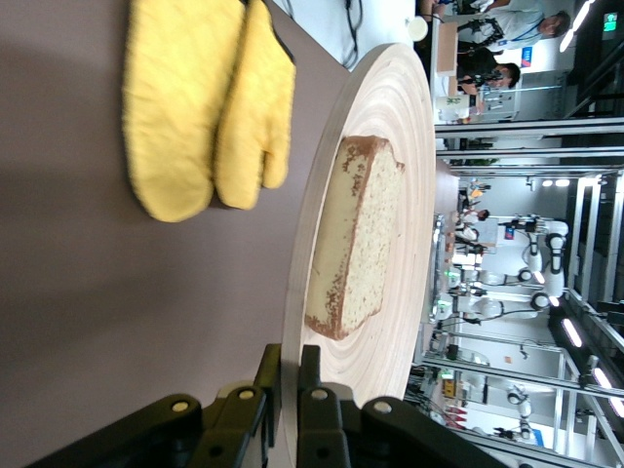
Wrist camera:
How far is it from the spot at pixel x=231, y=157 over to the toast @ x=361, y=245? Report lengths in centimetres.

23.3 cm

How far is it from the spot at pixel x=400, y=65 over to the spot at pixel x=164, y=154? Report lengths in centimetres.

19.9 cm

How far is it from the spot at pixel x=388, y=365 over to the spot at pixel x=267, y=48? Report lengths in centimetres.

34.6 cm

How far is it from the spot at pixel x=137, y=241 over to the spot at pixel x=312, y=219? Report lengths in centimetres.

22.3 cm

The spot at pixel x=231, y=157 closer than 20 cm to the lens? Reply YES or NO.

NO

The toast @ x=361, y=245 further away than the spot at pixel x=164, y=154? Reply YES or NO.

NO

